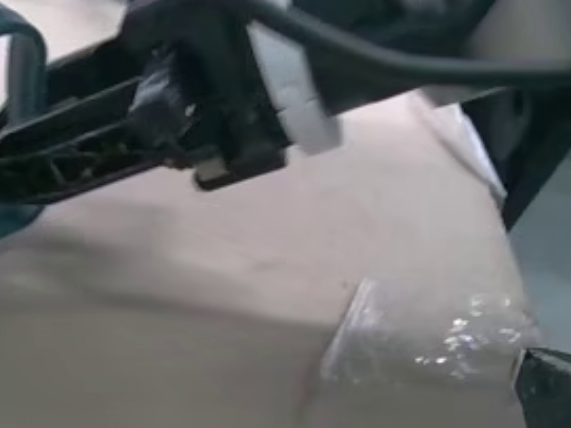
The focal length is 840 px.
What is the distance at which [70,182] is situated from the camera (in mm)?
234

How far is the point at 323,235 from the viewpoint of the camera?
0.978 feet

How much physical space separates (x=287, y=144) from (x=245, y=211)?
0.07 m

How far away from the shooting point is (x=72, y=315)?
248mm

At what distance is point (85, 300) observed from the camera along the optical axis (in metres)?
0.25

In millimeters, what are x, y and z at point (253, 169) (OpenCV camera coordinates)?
(-9, -12, 241)

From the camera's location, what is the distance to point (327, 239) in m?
0.30

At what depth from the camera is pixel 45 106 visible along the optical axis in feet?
0.78

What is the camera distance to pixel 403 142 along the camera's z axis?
0.35 meters

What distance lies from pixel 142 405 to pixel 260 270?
7.0 centimetres

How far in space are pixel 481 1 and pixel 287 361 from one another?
0.356 feet

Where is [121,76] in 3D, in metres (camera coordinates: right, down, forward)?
(-0.047, -0.039, 0.242)

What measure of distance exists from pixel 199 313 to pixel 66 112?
7.4 centimetres

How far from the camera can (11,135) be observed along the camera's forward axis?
231mm

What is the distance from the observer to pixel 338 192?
1.051 ft

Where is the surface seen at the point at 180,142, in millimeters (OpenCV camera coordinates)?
(-28, -19, 224)

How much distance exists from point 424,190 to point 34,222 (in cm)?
14.7
